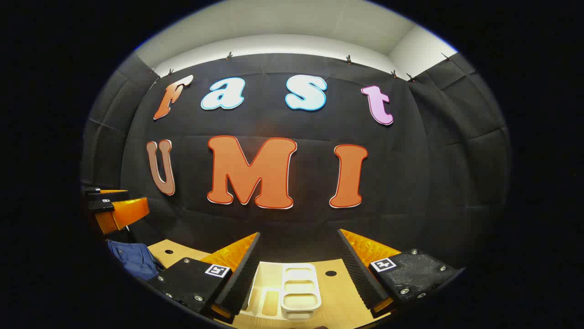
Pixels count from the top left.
Is it more than 30cm from the camera to the spot at pixel (190, 205)? (Y/N)
=> Y
Is it more than 70cm from the camera to the spot at pixel (362, 143)? (Y/N)
=> N
Is it more than 80cm from the camera to the spot at pixel (290, 144)? (Y/N)
=> N
Is it more than 78cm from the camera to the spot at pixel (242, 86)? (Y/N)
=> N
Is it more than 100cm from the camera to the spot at pixel (241, 93)? (Y/N)
=> N
Is it more than 30cm from the camera to the spot at pixel (283, 188)? (Y/N)
=> Y
I'd like to know the distance between the spot at pixel (190, 205) and the spot at pixel (362, 143).
=> Roughly 81.2cm.
What distance is the spot at pixel (286, 114) from the camera at?
=> I'd estimate 53.4cm.
